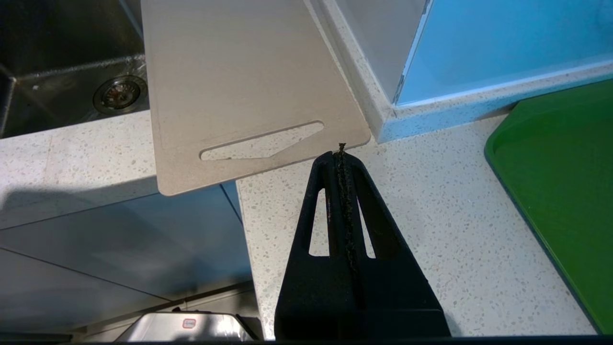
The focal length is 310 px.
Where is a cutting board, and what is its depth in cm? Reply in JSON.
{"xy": [245, 79], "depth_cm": 40.7}
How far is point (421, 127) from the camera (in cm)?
35.6
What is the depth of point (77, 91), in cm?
69.3
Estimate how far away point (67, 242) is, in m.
0.438
